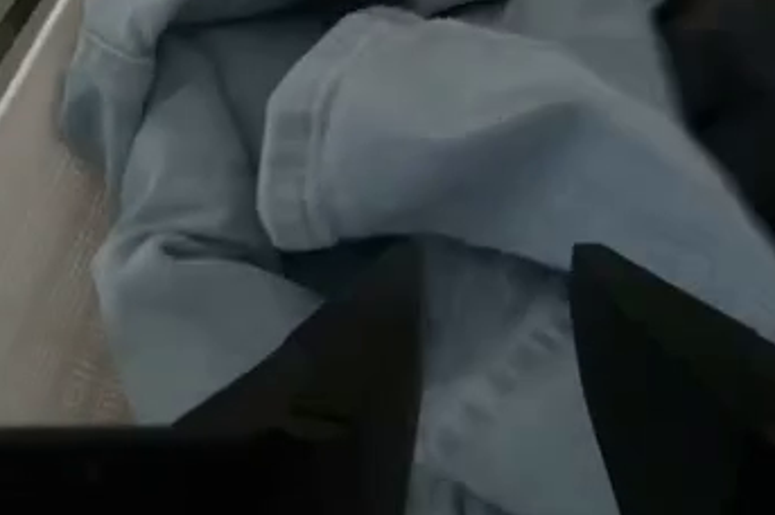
Along the approach direction, how far is the light blue garment at (453, 125) past the fingertips?
About 8.6 cm
